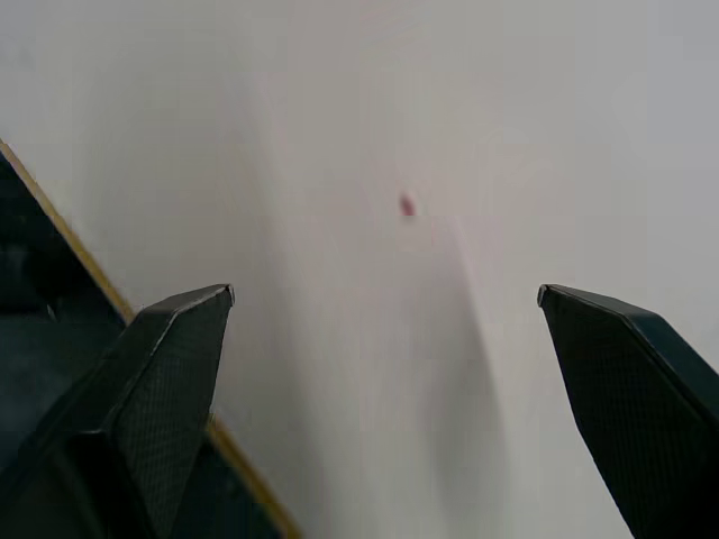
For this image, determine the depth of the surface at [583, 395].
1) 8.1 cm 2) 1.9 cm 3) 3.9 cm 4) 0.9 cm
1) 8.1 cm
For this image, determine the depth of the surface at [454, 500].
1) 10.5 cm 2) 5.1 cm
1) 10.5 cm
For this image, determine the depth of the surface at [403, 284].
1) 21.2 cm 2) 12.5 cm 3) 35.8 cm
2) 12.5 cm
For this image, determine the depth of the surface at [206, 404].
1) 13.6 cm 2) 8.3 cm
2) 8.3 cm
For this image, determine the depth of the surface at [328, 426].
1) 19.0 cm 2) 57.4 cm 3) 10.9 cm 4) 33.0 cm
3) 10.9 cm
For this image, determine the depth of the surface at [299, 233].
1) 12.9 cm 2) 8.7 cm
1) 12.9 cm
